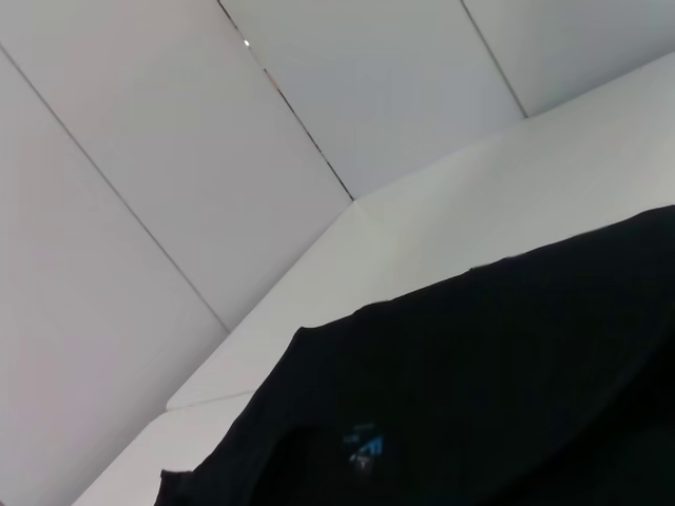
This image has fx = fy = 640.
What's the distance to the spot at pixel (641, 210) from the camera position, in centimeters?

55.1 centimeters

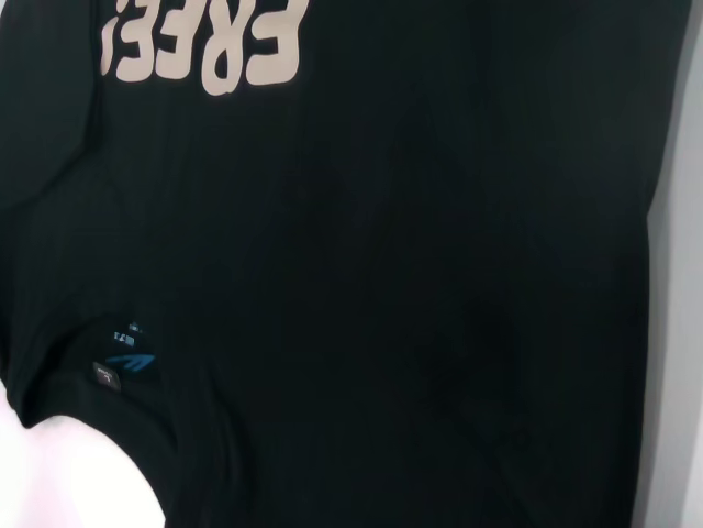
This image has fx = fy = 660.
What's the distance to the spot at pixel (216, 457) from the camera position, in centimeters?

28.7 centimeters

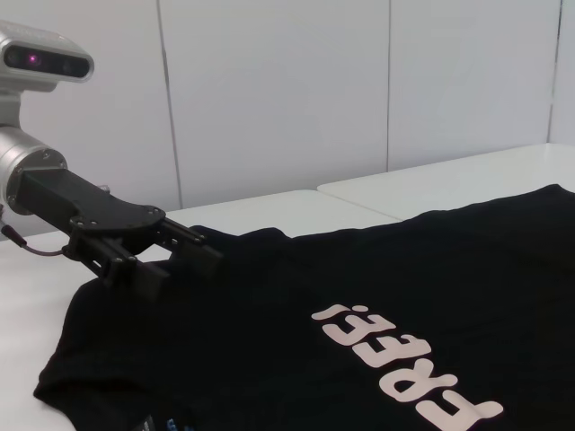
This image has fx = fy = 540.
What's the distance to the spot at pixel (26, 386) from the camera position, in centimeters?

38.0 centimeters

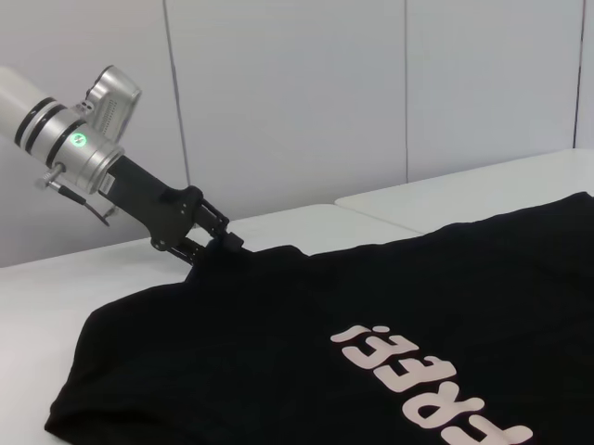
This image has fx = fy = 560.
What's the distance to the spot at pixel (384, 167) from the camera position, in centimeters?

99.6 centimeters

